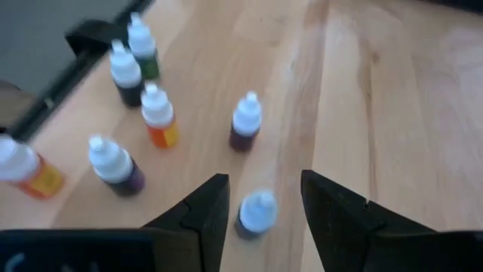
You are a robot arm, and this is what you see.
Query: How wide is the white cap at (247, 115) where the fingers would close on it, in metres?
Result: About 0.016 m.
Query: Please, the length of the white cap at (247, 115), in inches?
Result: About 1.0 in.
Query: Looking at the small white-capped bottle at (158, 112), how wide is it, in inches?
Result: About 0.7 in.
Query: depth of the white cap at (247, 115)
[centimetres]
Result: About 14.2 cm.
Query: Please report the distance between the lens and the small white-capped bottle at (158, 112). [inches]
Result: About 5.5 in.
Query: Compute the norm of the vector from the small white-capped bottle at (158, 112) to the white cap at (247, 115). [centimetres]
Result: About 5.0 cm.
